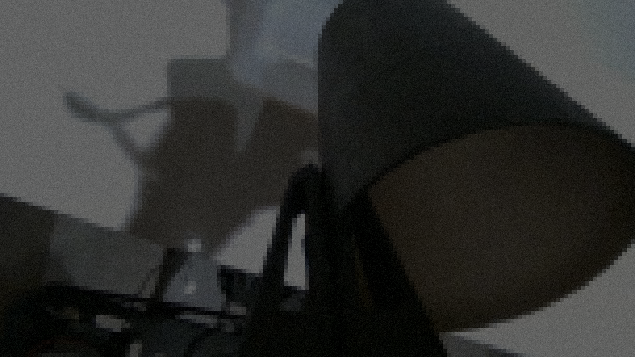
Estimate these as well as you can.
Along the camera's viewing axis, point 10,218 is 35.6 in out.
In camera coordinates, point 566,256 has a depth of 5.6 in.
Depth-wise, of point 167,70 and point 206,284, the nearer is point 167,70.
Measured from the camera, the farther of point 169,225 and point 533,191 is point 169,225.
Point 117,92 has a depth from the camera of 10.3 in.
